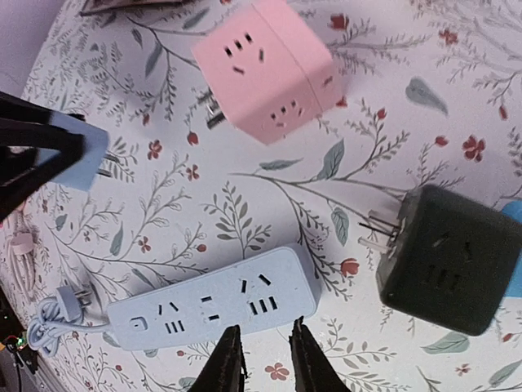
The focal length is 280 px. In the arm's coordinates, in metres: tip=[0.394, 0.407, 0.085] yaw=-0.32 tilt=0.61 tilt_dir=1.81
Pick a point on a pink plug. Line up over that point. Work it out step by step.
Pink plug: at (271, 73)
Where the gripper would land: (299, 296)
Error right in the image ≈ -0.003 m
Error up in the image ≈ 0.110 m
Image right, in the arm's axes = (cos(yaw), sin(yaw)) = (cos(-0.32), sin(-0.32)) = (0.949, -0.315)
Image up, in the arm's axes = (-sin(yaw), cos(yaw)) = (0.315, 0.949)
Move = error right * image right + error up * image up = -0.003 * (0.949, -0.315) + 0.110 * (0.315, 0.949) = (0.032, 0.105) m
Goal = tip + move = (0.394, 0.407) + (0.032, 0.105) = (0.426, 0.512) m
Length of the move = sqrt(0.032^2 + 0.105^2) = 0.110 m
Lined up before the move (within 0.02 m)? 0.110 >= 0.02, so no
